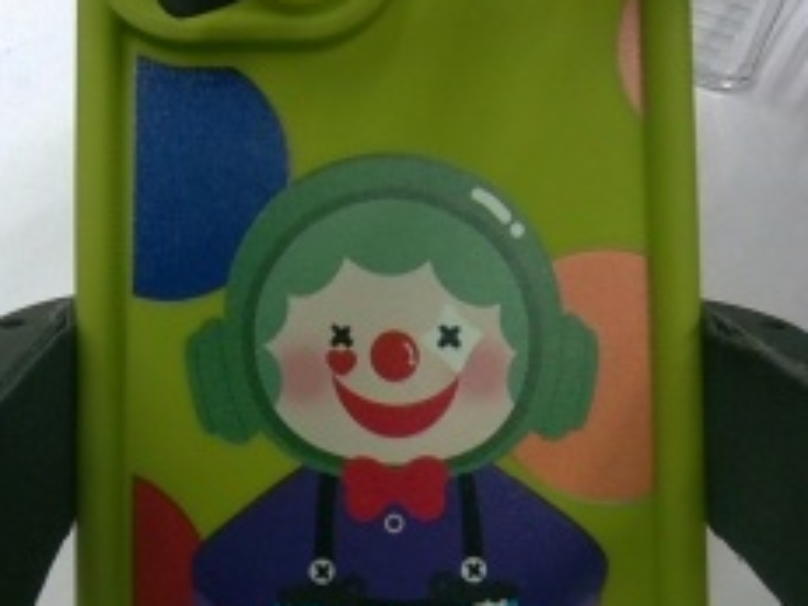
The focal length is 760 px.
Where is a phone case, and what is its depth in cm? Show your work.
Location: (393, 488)
Opposite edges: (78, 287), (697, 287)
Size in pixels = 697 - 78 = 619 px
Actual size ≈ 6.8 cm
Depth = focal length · actual size / size in pixels = 760 · 6.8 / 619 = 8.3 cm
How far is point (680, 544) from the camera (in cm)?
8.4
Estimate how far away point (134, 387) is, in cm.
8.4
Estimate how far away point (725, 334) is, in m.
0.083
